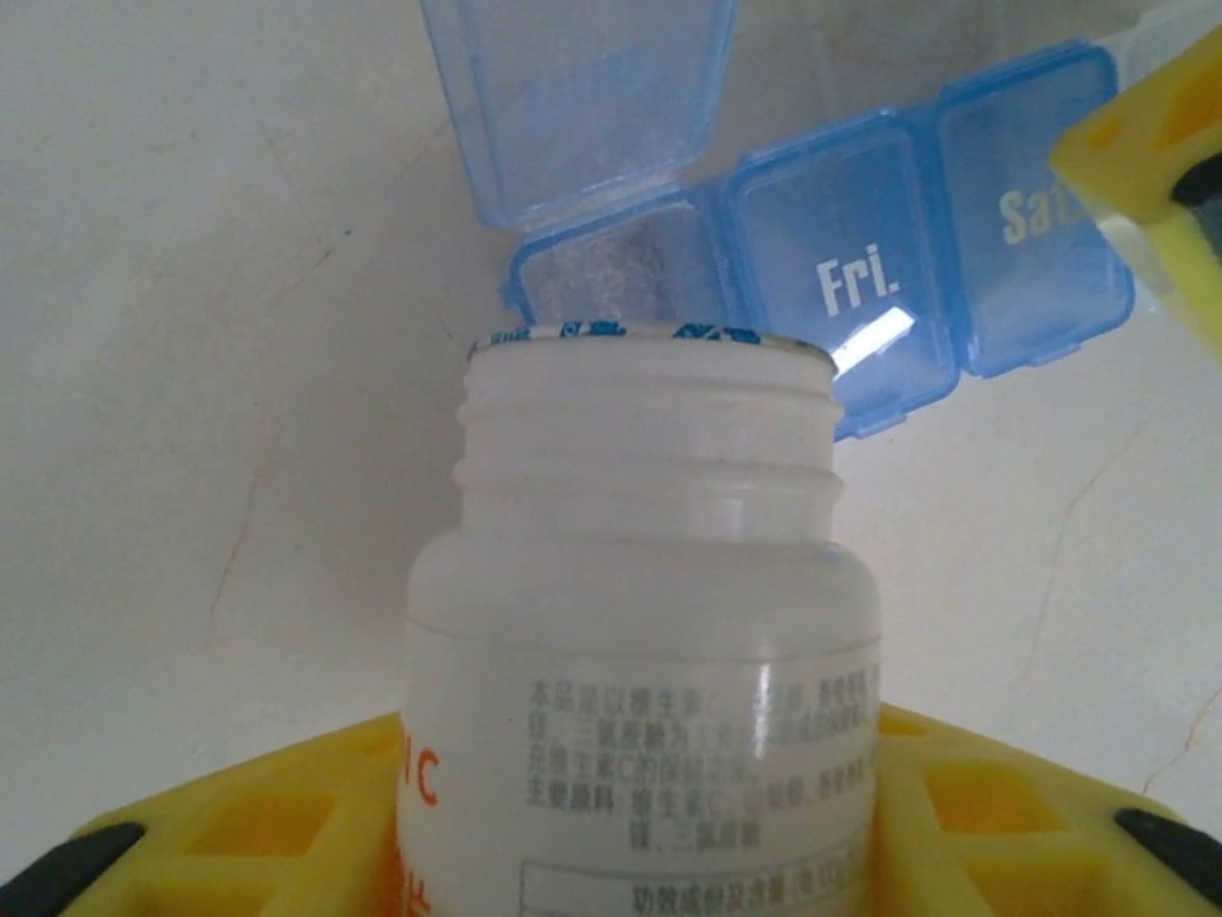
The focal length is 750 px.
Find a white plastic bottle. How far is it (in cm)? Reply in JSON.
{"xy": [642, 705], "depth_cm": 5.2}
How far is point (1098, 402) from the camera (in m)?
0.134
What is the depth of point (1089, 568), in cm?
14.5
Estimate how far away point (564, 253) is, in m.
0.095
